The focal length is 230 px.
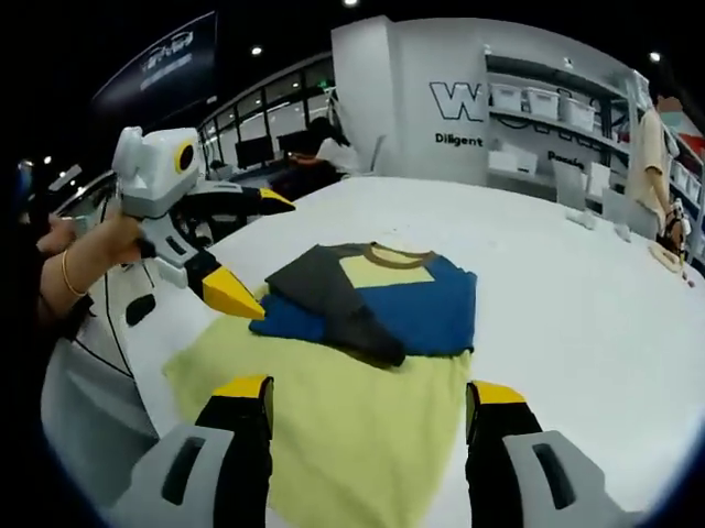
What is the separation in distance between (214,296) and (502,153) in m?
2.19

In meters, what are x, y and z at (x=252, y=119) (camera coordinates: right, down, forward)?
(-2.210, -3.069, 3.419)

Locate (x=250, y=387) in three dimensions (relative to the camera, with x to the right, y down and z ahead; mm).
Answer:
(-50, 49, 84)

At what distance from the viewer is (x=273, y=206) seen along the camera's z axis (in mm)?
240

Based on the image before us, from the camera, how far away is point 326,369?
0.794 feet

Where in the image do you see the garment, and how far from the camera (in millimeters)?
[364,330], 278 millimeters

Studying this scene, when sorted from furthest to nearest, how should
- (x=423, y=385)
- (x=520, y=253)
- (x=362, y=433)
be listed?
(x=520, y=253) > (x=423, y=385) > (x=362, y=433)

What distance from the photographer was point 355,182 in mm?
1031

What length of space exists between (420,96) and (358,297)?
2678 millimetres

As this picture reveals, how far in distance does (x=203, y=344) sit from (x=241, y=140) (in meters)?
5.15

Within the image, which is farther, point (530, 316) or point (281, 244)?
point (281, 244)

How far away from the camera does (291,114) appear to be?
3.12m

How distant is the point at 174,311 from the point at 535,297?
64.9 cm

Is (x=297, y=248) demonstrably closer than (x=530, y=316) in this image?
No

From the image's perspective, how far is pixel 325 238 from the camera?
0.53 m

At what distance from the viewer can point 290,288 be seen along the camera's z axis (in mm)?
352

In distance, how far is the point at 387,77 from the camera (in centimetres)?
177.1

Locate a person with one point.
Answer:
(655, 154)

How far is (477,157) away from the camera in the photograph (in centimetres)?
210.3
